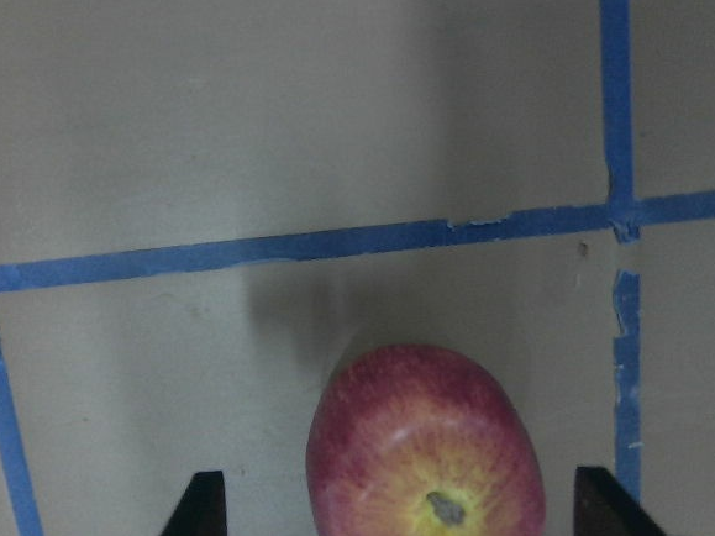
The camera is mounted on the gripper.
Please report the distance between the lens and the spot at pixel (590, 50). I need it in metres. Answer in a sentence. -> The spot at pixel (590, 50) has a depth from the camera of 0.188 metres.
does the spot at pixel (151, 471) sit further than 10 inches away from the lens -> nope
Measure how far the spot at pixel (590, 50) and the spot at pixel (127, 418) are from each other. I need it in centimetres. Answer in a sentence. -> The spot at pixel (590, 50) and the spot at pixel (127, 418) sit about 20.7 centimetres from each other.
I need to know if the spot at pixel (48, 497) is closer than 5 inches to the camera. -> nope
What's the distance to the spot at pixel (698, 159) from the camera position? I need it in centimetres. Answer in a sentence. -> The spot at pixel (698, 159) appears at a camera distance of 19.5 centimetres.
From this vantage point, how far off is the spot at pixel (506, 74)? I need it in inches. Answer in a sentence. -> Seen from the camera, the spot at pixel (506, 74) lies at a depth of 7.4 inches.
